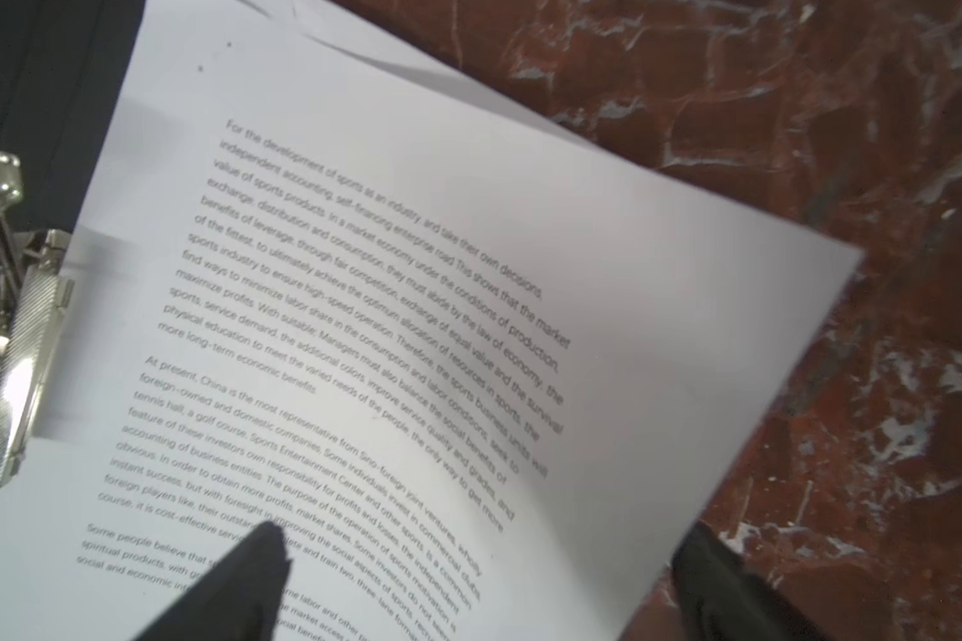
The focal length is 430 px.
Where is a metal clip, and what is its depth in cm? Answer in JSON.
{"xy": [11, 358], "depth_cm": 13.3}
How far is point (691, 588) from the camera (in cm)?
8.6
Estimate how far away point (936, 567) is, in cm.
20.6
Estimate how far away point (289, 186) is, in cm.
15.3
